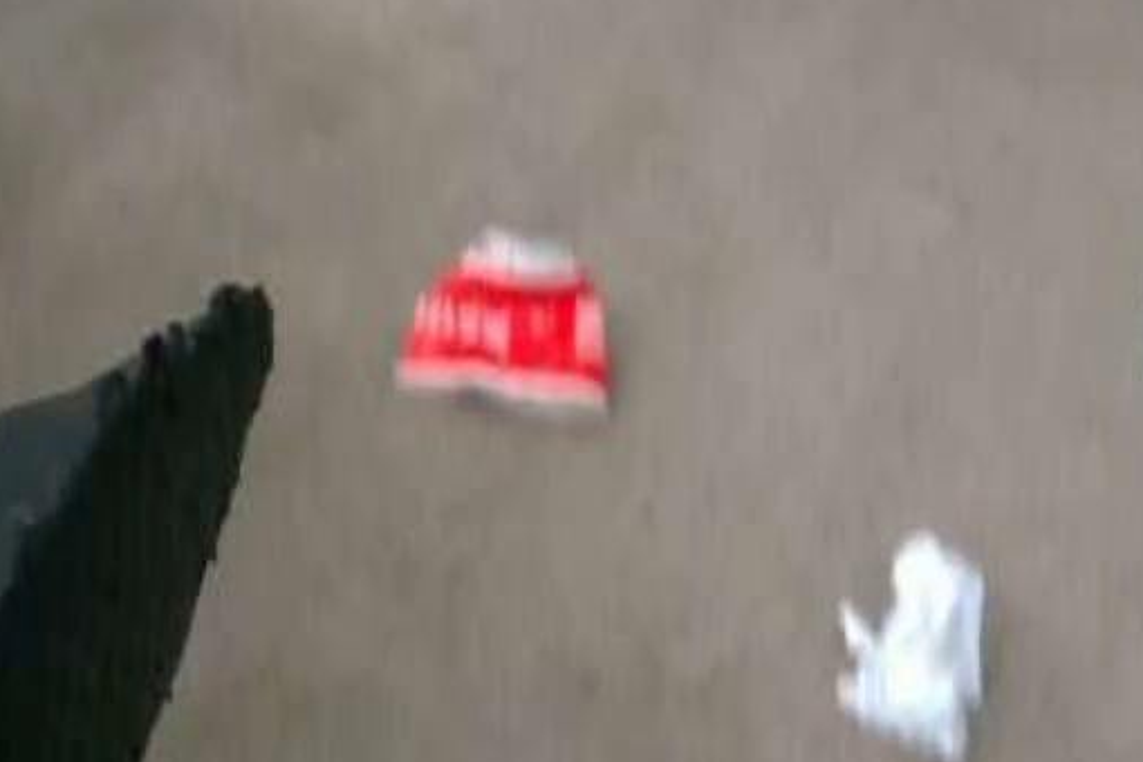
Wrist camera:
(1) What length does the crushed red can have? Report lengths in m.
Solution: 0.149
